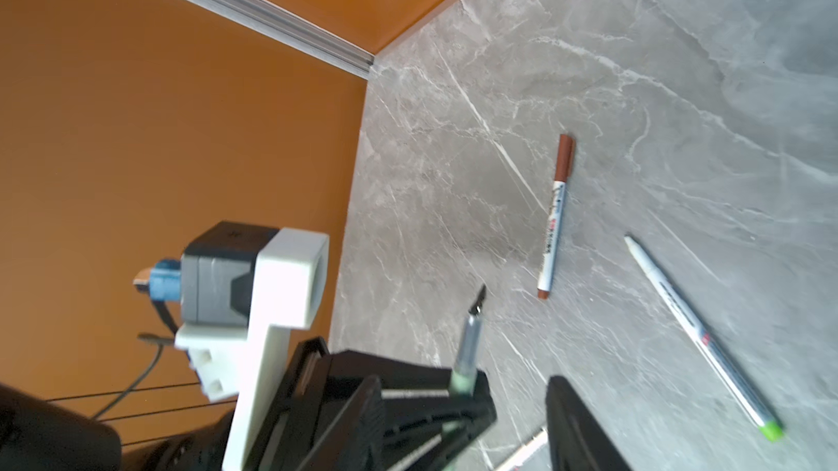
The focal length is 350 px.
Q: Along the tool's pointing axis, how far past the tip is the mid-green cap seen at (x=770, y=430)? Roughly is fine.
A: The mid-green cap seen at (x=770, y=430): 2in.
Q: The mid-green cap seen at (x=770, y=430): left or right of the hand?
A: Confirmed: right.
